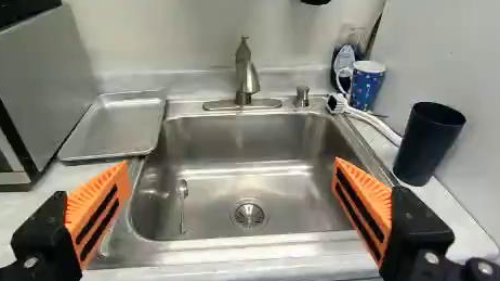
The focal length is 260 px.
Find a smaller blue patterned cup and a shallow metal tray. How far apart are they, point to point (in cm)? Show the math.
Smaller blue patterned cup: at (366, 74), depth ≈ 74.0 cm
Shallow metal tray: at (121, 125), depth ≈ 75.5 cm
Gap in the image plane ≈ 72.2 cm
Depth gap = 75.5 - 74.0 = 1.5 cm
Distance = √(gap in the image plane² + depth gap²) = √(72.2² + 1.5²) = 72.2 cm
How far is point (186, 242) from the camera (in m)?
0.469
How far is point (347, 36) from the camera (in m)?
0.830
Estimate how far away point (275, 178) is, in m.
0.848
